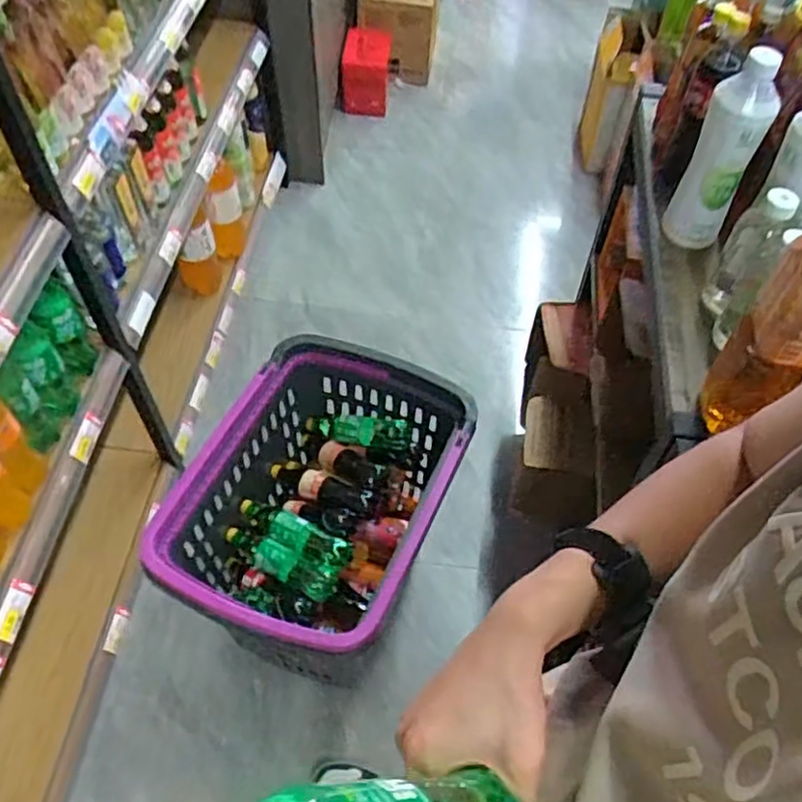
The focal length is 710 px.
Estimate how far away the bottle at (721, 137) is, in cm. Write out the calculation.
Edges: (771, 49), (674, 246)
True span ≈ 33.2 cm
Span in pixels = sqrt((771 - 674)^2 + (246 - 49)^2) = 220 px
Distance = focal length * true span / span in pixels = 710 * 33.2 / 220 = 107.1 cm
